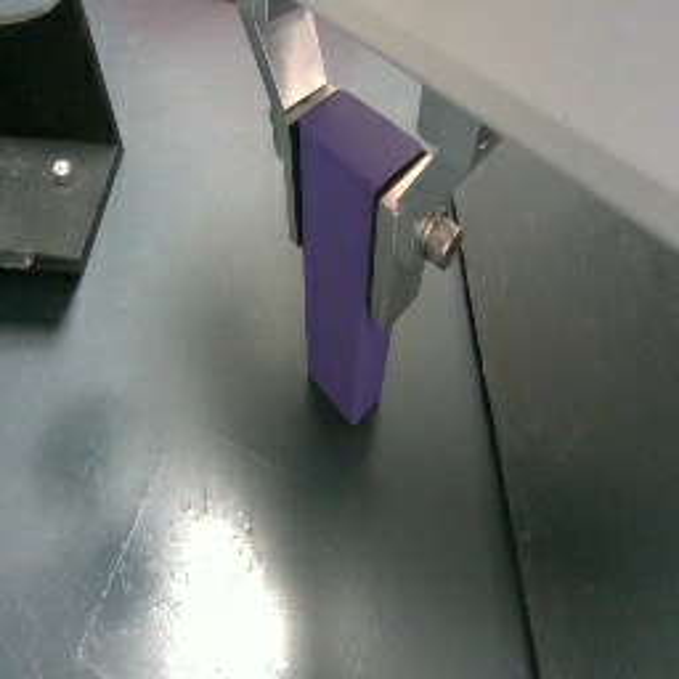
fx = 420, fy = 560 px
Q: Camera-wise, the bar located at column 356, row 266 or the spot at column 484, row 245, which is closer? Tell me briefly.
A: Pretty sure it's the bar located at column 356, row 266.
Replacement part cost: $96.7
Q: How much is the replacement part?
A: $96.7
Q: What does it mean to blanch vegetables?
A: Boil briefly, then cool in ice water.
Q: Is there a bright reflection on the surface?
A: Yes, a bright patch of light reflects off the surface near the bottom.
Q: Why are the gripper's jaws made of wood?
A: The gripper's jaws aren't wood; they look like metal.
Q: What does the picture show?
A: A metal gripper holds a purple rectangular block upright over a dark, shiny, scratched surface, with a black bracket-like part at the left edge.
